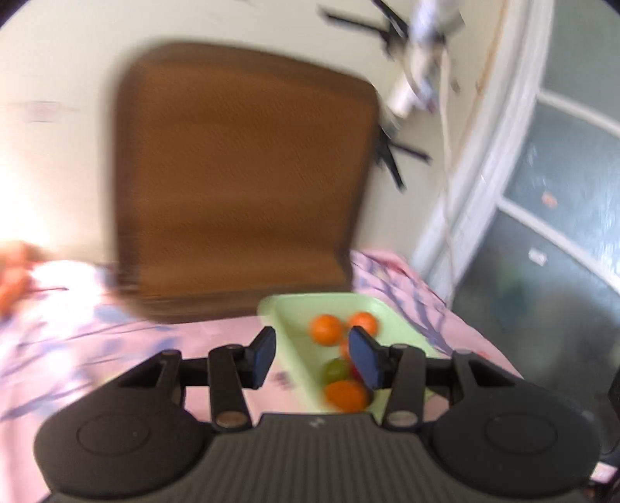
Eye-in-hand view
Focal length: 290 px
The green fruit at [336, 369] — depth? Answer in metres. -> I'd say 0.289 metres.
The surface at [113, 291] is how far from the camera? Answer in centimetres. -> It's roughly 29.4 centimetres from the lens.
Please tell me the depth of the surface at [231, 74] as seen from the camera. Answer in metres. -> Maybe 0.267 metres.
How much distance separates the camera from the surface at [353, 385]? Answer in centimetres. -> It's roughly 25.9 centimetres from the lens.
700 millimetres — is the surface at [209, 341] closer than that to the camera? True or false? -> True.
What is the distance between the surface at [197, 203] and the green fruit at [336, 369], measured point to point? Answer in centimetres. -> Best guess: 25.6 centimetres.
